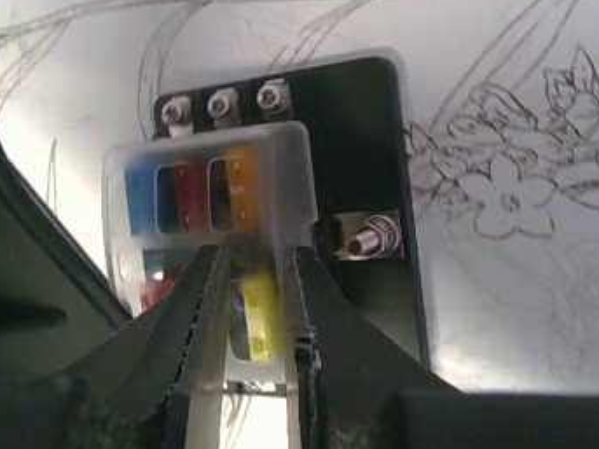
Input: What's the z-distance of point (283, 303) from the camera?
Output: 5.9 inches
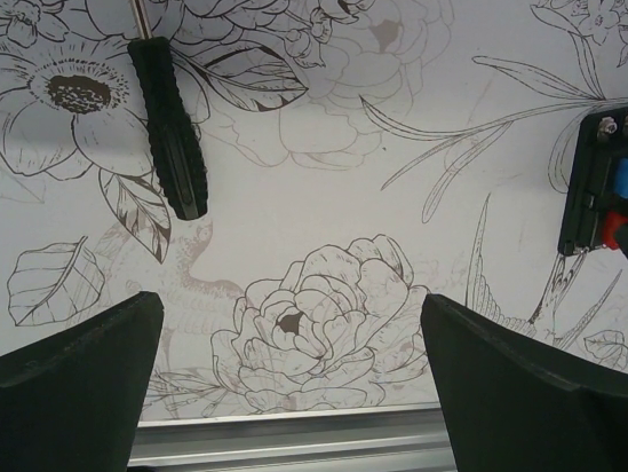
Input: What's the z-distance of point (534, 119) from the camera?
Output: 9.2 inches
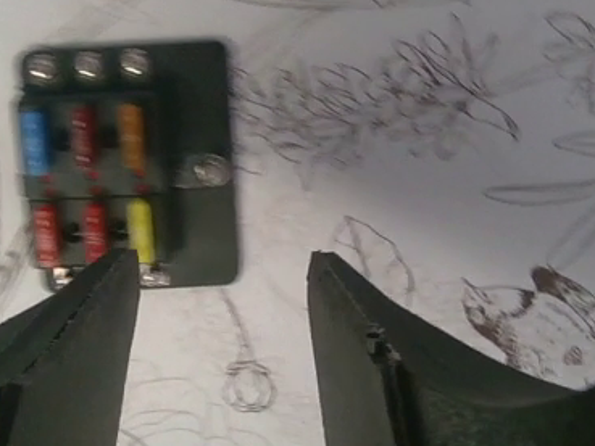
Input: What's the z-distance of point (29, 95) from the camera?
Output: 7.7 inches
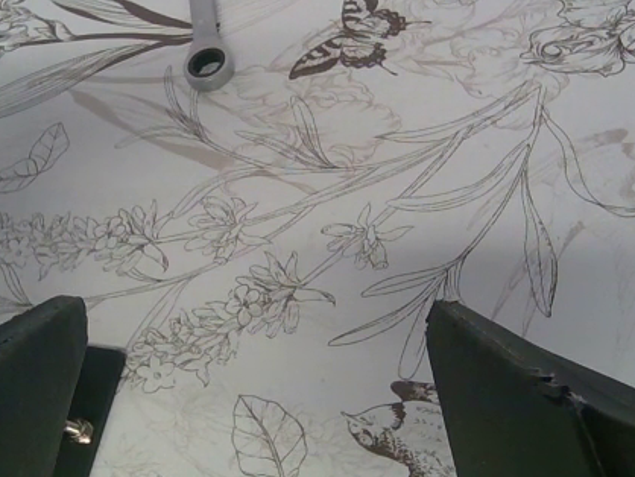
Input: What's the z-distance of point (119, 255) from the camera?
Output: 13.2 inches
